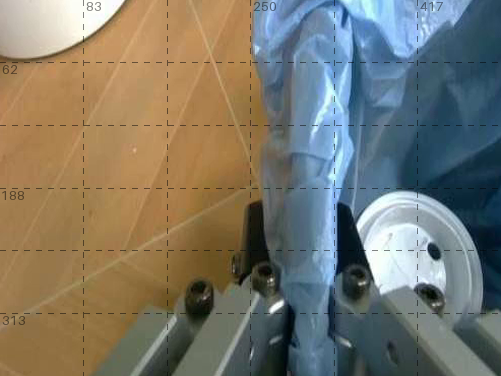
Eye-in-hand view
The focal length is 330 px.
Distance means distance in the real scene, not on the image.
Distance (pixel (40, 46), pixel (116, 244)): 304 millimetres.
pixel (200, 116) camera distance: 510 millimetres.
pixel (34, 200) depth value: 486 millimetres.
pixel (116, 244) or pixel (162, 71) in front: Pixel (116, 244).
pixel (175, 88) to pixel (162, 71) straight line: 37 millimetres.
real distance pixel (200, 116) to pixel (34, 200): 255 millimetres.
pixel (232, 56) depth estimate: 544 millimetres.
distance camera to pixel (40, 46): 557 millimetres.
